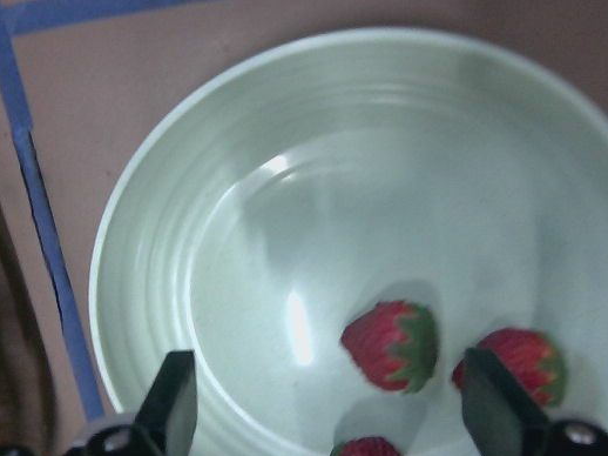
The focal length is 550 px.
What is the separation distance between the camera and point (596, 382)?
7.79 inches

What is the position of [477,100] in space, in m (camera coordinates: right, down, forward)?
(0.053, -0.039, 0.170)

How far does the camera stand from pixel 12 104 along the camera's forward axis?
20.2cm

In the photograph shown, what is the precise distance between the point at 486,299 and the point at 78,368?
0.173 meters

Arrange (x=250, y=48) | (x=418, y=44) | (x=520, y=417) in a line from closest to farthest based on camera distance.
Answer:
1. (x=520, y=417)
2. (x=418, y=44)
3. (x=250, y=48)

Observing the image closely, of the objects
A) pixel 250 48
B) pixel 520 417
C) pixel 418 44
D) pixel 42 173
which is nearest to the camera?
pixel 520 417

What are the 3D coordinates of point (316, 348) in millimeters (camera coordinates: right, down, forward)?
(5, 47, 215)

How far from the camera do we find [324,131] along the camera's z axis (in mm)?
184

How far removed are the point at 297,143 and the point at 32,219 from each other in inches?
4.44

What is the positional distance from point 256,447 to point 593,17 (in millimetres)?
201

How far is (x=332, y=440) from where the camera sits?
0.228 metres

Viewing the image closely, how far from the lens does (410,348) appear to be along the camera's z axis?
183 mm

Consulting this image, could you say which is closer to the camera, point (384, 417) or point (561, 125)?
point (561, 125)

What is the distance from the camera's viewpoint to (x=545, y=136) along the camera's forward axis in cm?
17.0

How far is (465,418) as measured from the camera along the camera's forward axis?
150 mm

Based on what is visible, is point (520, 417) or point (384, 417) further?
point (384, 417)

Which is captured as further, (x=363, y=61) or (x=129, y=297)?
(x=129, y=297)

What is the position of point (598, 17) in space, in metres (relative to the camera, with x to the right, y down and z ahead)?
(0.091, -0.065, 0.174)

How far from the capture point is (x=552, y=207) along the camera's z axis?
0.183 m

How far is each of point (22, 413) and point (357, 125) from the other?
20.0cm

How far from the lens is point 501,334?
0.199 m

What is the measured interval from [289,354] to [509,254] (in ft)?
0.298

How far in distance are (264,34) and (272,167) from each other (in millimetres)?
44
